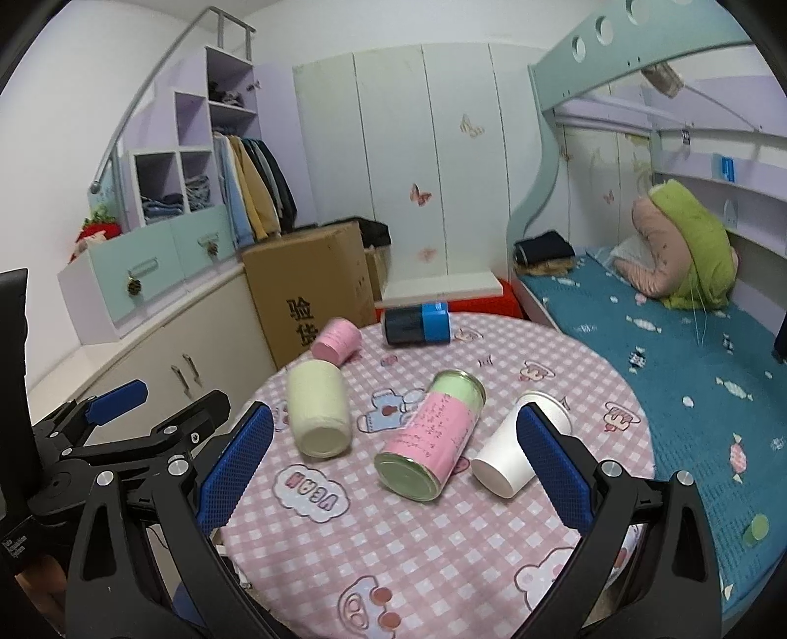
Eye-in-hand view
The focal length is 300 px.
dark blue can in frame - True.
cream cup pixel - (317, 412)
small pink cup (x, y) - (337, 338)
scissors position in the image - Scissors not visible.
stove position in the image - Not in view.
